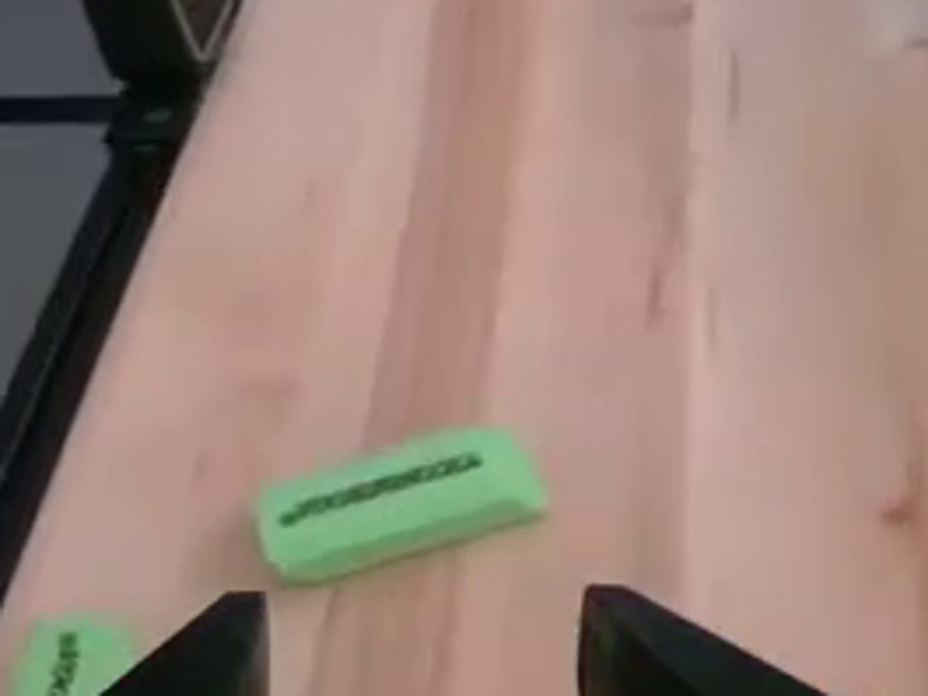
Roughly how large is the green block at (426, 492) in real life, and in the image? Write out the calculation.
Real size ≈ 5.7 cm
Endpoints: (260, 542), (529, 463)
Size in the image = sqrt((529 - 260)^2 + (542 - 463)^2) = 280 px
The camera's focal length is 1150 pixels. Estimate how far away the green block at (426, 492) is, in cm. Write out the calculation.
Depth = focal length * real size / size in the image = 1150 * 5.7 / 280 = 23.4 cm
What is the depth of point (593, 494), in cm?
23.7
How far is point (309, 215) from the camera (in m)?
0.302
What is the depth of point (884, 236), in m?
0.267
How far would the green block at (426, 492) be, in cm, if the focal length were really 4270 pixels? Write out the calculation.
Depth = focal length * real size / size in the image = 4270 * 5.7 / 280 = 86.9 cm
